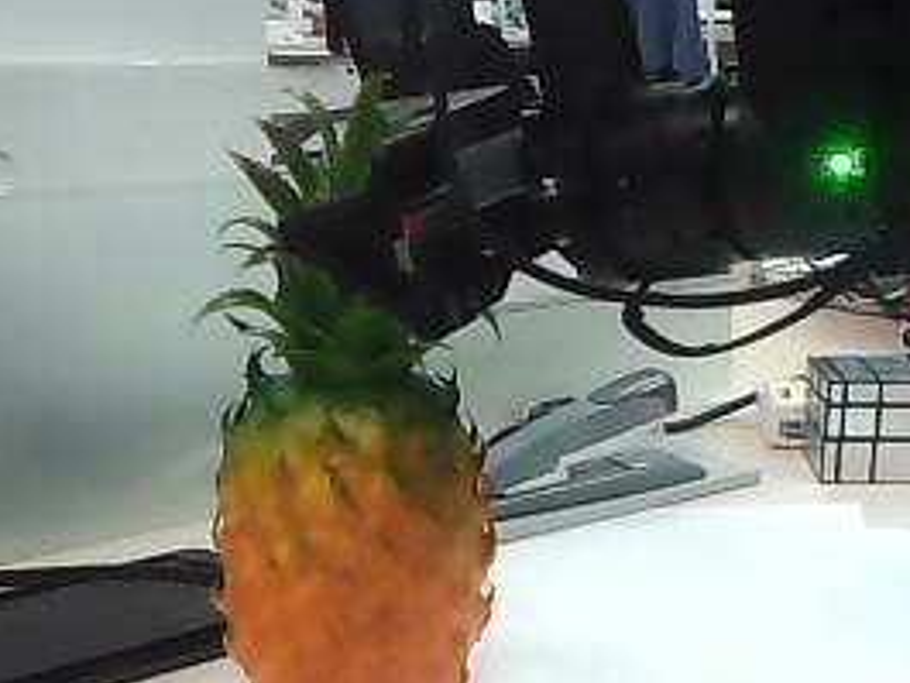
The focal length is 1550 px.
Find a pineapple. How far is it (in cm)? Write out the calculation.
Position in the image: (351, 482)
Edges: (236, 410), (456, 399)
Apparent size = √((456 − 236)² + (410 − 399)²) = 220 px
True size ≈ 7.7 cm
Depth = focal length × true size / apparent size = 1550 × 7.7 / 220 = 54.2 cm
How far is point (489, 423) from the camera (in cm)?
85.7
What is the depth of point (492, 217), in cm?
45.5
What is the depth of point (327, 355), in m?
0.526
